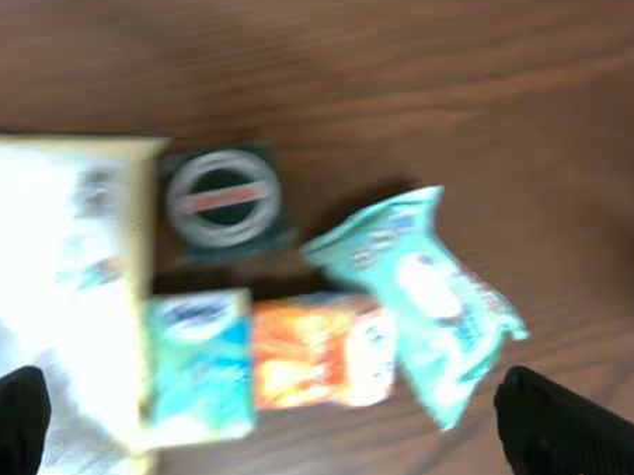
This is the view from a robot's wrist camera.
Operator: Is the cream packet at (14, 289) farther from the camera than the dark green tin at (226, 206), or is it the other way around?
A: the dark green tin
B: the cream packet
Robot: A
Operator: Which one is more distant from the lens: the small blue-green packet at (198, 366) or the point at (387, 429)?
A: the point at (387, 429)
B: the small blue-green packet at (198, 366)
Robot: A
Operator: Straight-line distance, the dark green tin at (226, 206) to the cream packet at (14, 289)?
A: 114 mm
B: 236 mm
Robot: A
